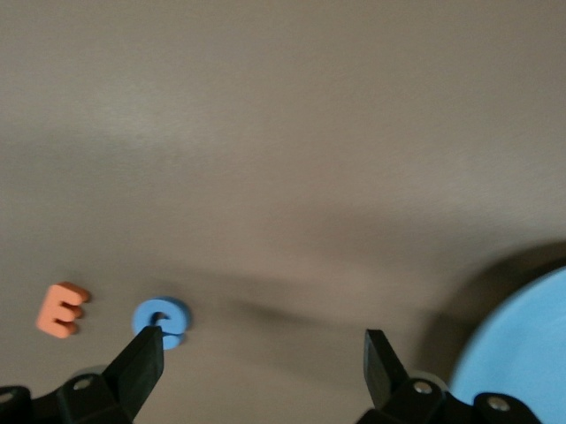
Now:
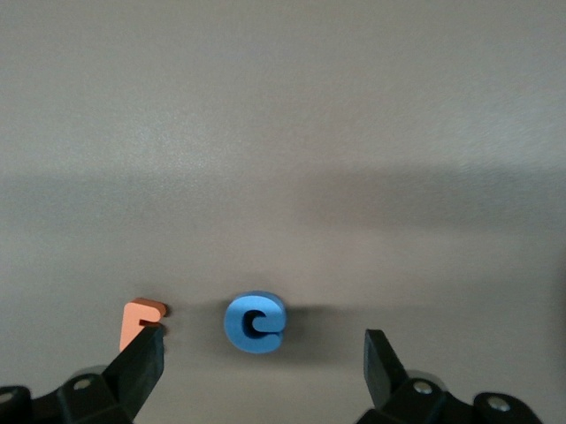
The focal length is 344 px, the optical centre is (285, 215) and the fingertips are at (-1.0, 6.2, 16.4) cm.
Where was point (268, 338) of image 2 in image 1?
[167, 338]
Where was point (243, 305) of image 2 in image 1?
[152, 306]
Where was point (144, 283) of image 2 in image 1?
[73, 269]
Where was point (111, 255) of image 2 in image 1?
[49, 239]
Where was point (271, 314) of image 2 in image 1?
[174, 319]
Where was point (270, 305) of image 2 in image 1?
[175, 311]
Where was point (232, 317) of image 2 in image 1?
[141, 314]
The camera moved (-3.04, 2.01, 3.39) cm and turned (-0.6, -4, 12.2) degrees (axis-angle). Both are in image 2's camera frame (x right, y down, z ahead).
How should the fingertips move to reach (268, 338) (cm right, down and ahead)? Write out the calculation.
Same point in image 1: (167, 338)
Lens distortion: small
Without the rotation = (167, 338) rotated by (0.6, 4, -12.2) degrees = (221, 351)
Shift in x = 221 - 268 = -47 px
Pixels from centre = 221 - 285 = -64 px
Depth = (focal length × move right - pixels from centre × move ahead) / shift = (344 × (-3.04) - (-64) × 3.39) / (-47) = (-1045.76 - (-216.96)) / (-47) = -828.8 / (-47) = 17.6 cm
Right of the camera = (x - centre x) × depth / focal length = (268 - 285) × 17.6 / 344 = -0.9 cm
Down from the camera = (y - centre y) × depth / focal length = (338 - 215) × 17.6 / 344 = 6.3 cm
Offset = (right, down, depth) - fingertips = (-0.9, 6.3, 17.6) - (-1.0, 6.2, 16.4) = (0.1, 0.1, 1.2) cm
Would closing now pinch that exact spot? maybe
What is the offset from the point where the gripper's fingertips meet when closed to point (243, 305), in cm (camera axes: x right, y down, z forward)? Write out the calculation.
Same point in image 1: (152, 306)
Lens distortion: small
Without the rotation = (152, 306) rotated by (0.6, 4, -12.2) degrees = (200, 323)
Shift in x = 200 - 243 = -43 px
Pixels from centre = 200 - 285 = -85 px
Depth = (focal length × move right - pixels from centre × move ahead) / shift = (344 × (-3.04) - (-85) × 3.39) / (-43) = (-1045.76 - (-288.15)) / (-43) = -757.61 / (-43) = 17.6 cm
Right of the camera = (x - centre x) × depth / focal length = (243 - 285) × 17.6 / 344 = -2.1 cm
Down from the camera = (y - centre y) × depth / focal length = (305 - 215) × 17.6 / 344 = 4.6 cm
Offset = (right, down, depth) - fingertips = (-2.1, 4.6, 17.6) - (-1.0, 6.2, 16.4) = (-1.1, -1.6, 1.2) cm
Would closing now pinch that exact spot? maybe
